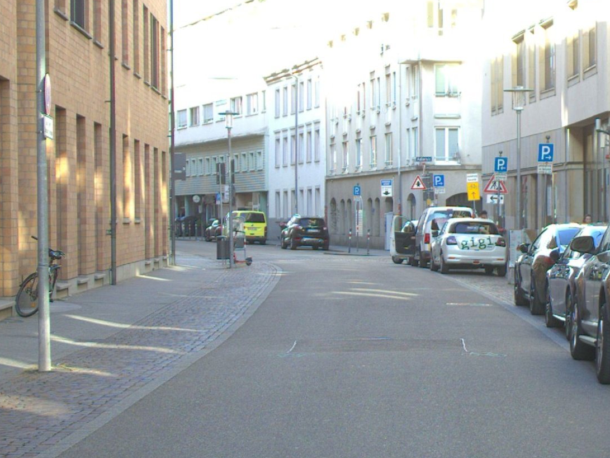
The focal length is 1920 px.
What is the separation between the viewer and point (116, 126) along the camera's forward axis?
41.7 meters

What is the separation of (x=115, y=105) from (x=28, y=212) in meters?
12.6

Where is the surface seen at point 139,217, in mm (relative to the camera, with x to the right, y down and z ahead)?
(-3902, -273, 45285)

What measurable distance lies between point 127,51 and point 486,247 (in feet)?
38.9

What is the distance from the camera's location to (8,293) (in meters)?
26.4

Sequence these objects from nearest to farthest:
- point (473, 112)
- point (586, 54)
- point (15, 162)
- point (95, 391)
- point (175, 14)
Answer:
point (95, 391), point (15, 162), point (586, 54), point (175, 14), point (473, 112)

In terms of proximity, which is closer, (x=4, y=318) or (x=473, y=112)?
(x=4, y=318)

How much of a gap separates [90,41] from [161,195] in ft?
48.8

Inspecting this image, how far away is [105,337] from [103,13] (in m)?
16.1

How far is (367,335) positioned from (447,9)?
57.3 metres

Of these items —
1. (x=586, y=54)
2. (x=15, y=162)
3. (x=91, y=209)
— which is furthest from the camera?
(x=586, y=54)

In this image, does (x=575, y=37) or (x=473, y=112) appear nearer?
(x=575, y=37)

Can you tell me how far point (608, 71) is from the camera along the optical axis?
4709 centimetres

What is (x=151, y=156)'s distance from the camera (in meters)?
48.5

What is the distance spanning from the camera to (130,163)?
139 feet

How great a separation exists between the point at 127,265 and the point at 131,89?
3856 millimetres

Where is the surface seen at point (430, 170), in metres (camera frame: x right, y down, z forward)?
(4.47, -2.07, 68.14)

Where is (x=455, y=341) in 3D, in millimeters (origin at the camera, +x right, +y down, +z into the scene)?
(1724, 1276, 21799)

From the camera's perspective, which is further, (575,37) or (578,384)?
(575,37)

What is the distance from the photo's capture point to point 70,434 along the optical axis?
43.5ft

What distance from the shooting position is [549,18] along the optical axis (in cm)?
5794

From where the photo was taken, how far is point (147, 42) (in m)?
47.8

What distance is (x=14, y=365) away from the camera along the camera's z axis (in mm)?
19580
